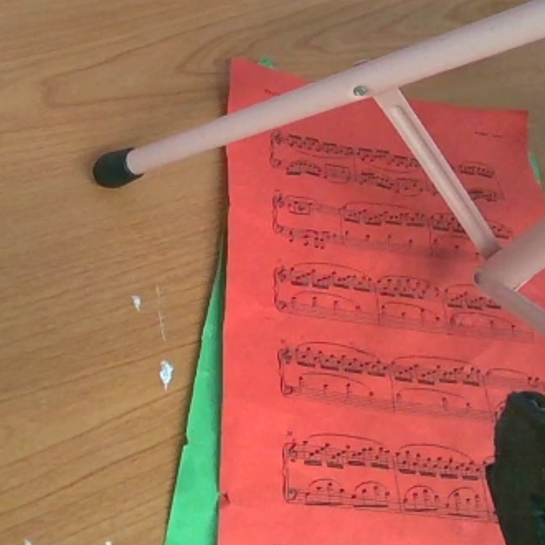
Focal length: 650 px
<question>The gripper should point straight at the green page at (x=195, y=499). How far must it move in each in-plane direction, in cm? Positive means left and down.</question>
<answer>(-0.5, 16.4)</answer>
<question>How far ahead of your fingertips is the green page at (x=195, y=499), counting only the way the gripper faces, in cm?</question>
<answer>12.7</answer>
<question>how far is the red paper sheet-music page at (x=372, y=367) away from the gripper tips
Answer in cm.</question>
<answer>26.1</answer>
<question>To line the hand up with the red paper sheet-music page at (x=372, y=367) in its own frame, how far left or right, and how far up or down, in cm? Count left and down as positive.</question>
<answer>(-9.6, 14.6)</answer>
